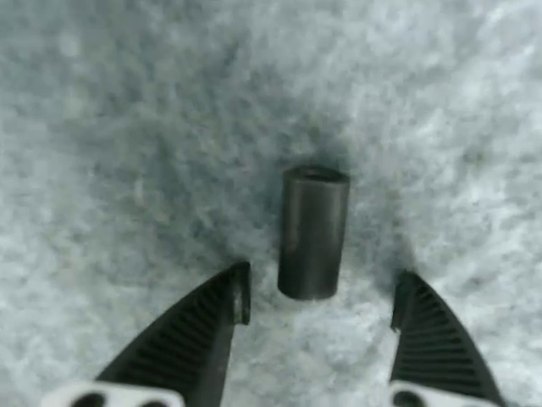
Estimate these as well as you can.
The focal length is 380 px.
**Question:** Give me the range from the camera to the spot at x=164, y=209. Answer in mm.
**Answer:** 112 millimetres

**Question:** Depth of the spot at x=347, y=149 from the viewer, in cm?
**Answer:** 10.3 centimetres

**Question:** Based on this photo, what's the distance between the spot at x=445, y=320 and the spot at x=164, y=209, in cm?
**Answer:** 8.1 centimetres

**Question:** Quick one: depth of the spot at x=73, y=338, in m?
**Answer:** 0.128 metres

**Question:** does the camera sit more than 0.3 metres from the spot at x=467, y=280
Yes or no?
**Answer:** no

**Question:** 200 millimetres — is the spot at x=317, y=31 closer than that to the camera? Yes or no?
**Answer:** yes

